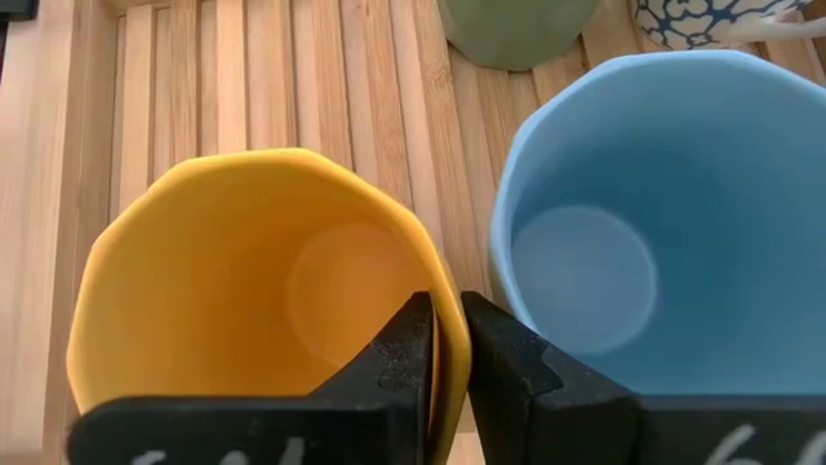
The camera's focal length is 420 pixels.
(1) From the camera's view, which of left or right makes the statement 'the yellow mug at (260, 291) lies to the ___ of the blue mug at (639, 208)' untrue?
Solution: Right
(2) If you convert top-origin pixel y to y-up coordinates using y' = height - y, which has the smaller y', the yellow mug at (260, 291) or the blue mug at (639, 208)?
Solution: The yellow mug
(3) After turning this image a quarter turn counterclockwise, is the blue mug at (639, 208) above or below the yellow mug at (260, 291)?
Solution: Above
